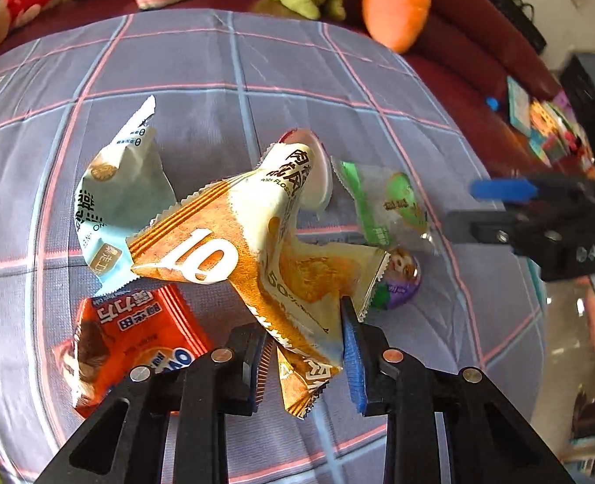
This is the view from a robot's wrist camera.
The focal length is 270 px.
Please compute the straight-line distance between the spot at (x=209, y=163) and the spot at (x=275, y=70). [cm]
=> 16.5 cm.
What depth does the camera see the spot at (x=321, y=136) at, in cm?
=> 23.9 cm.
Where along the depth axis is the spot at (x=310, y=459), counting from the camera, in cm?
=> 12.6 cm.
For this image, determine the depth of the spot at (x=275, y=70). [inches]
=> 10.5 in.
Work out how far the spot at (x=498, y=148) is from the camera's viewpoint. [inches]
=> 24.5 in.
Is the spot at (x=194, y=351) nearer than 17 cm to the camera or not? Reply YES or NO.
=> YES.
